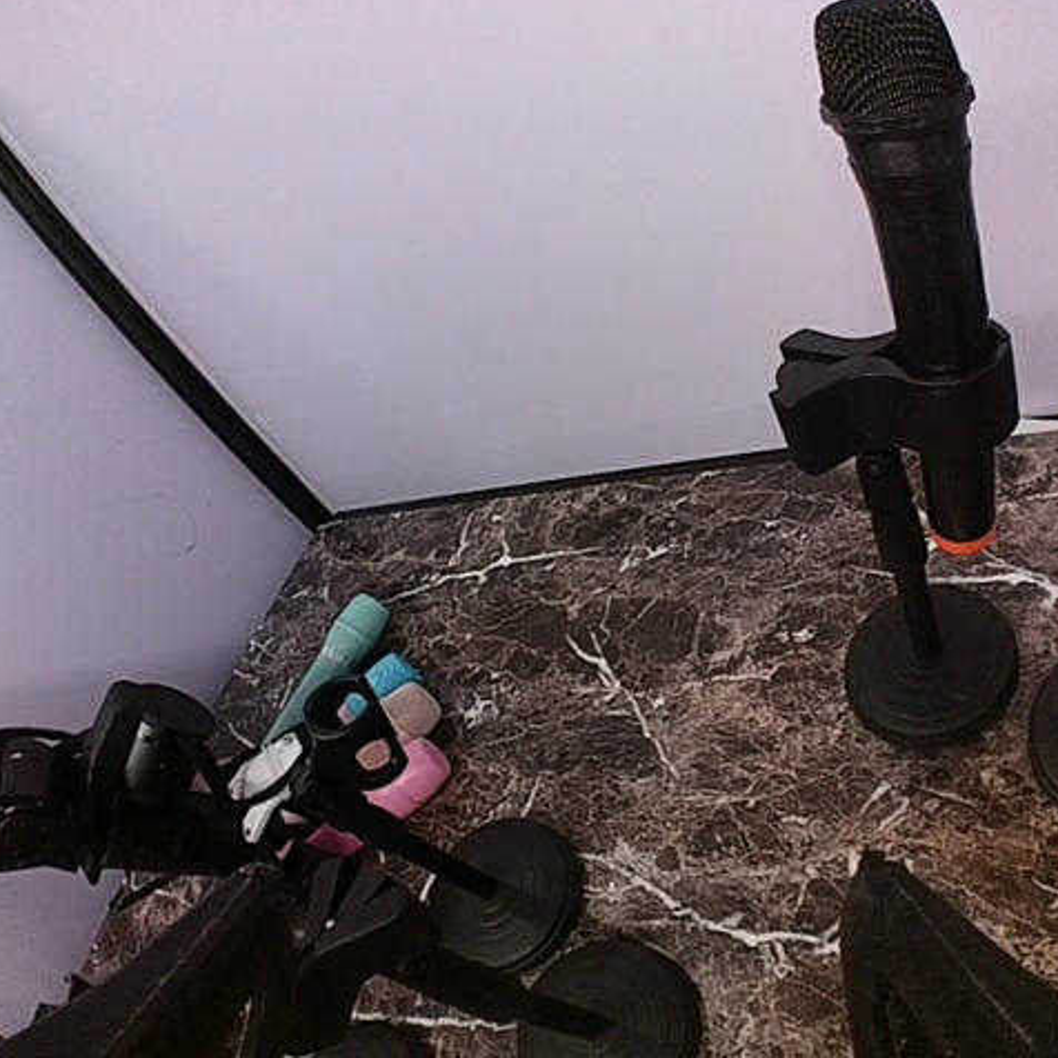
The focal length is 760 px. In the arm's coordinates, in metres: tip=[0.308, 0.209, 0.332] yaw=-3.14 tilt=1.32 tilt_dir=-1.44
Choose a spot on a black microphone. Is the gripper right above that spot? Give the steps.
Black microphone: at (894, 81)
Spot straight below the gripper: below the image
Error right in the image: about 0.118 m
Error up in the image: about 0.183 m
Image right, in the arm's axes = (cos(yaw), sin(yaw)) = (cos(-3.14), sin(-3.14)) = (-1.000, -0.002)
Image up, in the arm's axes = (-sin(yaw), cos(yaw)) = (0.002, -1.000)
Move = error right * image right + error up * image up = 0.118 * (-1.000, -0.002) + 0.183 * (0.002, -1.000) = (-0.118, -0.183) m
New position = tip + move = (0.308, 0.209) + (-0.118, -0.183) = (0.190, 0.026) m
Length of the move = sqrt((-0.118)^2 + (-0.183)^2) = 0.218 m
Lined up (within 0.02 m)? 0.218 >= 0.02, so no
